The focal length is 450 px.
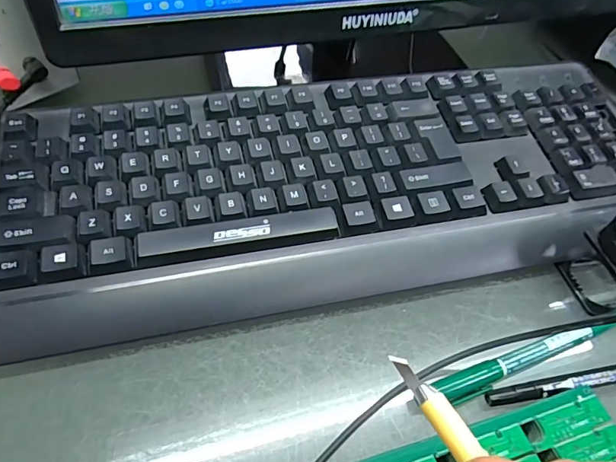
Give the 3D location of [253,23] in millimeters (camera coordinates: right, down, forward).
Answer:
(-37, -137, 294)

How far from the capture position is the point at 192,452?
0.209 meters

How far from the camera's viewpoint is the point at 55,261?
226 mm

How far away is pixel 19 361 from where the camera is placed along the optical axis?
22.1cm

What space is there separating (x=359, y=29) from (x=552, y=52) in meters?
0.252

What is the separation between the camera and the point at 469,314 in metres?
0.271

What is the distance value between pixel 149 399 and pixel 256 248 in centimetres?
9.5

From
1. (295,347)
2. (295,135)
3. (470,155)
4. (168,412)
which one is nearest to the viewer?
(168,412)

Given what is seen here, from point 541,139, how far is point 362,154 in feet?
0.441

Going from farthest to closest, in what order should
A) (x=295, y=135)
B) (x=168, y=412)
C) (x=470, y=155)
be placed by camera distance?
(x=470, y=155)
(x=295, y=135)
(x=168, y=412)

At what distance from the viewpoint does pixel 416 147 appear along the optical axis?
29.9 centimetres

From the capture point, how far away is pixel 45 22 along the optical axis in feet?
0.844

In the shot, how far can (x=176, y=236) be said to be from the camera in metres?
0.243

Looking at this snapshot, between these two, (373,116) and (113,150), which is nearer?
(113,150)

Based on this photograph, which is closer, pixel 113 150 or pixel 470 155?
pixel 113 150

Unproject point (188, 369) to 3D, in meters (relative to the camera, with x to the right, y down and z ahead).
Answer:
(-0.063, 0.073, 0.232)

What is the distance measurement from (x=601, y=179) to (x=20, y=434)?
14.54 inches

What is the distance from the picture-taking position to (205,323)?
0.239m

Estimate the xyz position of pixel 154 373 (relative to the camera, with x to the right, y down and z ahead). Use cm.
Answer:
(-8.0, 7.4, 22.9)

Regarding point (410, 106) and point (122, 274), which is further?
point (410, 106)

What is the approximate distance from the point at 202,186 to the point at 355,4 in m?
0.166

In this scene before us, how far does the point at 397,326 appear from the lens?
0.260 metres

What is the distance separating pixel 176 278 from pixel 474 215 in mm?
184
